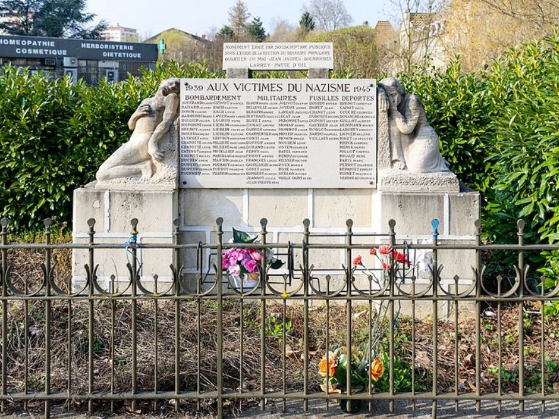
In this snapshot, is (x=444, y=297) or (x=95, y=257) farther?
(x=95, y=257)

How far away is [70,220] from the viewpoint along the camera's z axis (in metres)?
7.44

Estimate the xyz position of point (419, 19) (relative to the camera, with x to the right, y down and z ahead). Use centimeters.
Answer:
(376, -511, 1729)

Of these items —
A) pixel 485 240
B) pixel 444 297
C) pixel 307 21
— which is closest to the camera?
pixel 444 297

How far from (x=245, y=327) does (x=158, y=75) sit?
441 cm

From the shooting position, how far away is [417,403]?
414cm

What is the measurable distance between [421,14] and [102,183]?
13.6 meters

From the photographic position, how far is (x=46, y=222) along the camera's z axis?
11.8ft

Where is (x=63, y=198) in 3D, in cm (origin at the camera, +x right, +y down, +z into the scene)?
(-247, -12, 727)

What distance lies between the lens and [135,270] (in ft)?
12.5

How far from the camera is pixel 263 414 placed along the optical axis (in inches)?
156

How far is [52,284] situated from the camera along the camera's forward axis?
148 inches

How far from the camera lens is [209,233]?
5958mm

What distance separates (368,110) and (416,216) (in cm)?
107

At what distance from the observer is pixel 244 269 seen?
4.12 m

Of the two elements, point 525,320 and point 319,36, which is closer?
point 525,320

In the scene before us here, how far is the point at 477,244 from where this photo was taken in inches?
153

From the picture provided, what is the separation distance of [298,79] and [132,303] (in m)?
2.92

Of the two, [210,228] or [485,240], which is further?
[485,240]

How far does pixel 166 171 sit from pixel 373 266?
2.10 m

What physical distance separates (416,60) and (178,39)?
36.1m

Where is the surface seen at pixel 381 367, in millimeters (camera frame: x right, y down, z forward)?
(629, 973, 3935)

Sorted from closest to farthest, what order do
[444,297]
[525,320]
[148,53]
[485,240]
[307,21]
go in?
[444,297] → [525,320] → [485,240] → [148,53] → [307,21]
